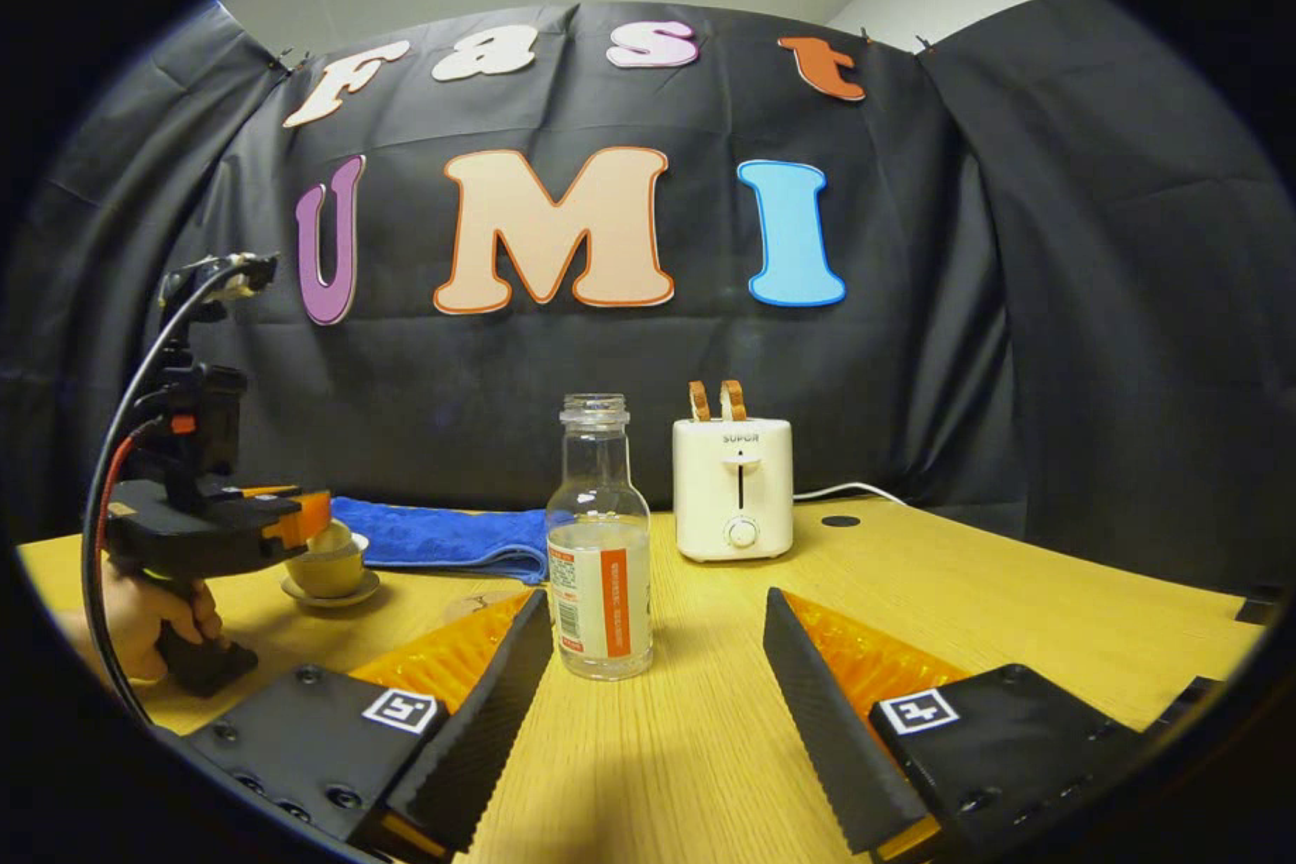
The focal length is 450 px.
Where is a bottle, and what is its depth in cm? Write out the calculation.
Pixel: (598, 516)
Edge pixels: (546, 538), (648, 535)
Apparent size = sqrt((648 - 546)^2 + (538 - 535)^2) = 102 px
Actual size: about 6.2 cm
Distance = focal length * actual size / apparent size = 450 * 6.2 / 102 = 27.4 cm
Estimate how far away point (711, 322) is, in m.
0.717
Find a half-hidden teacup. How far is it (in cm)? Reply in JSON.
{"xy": [329, 570], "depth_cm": 28.3}
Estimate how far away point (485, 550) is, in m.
0.453
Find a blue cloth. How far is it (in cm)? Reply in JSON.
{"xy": [422, 537], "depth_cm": 46.1}
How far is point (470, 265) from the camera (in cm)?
67.3
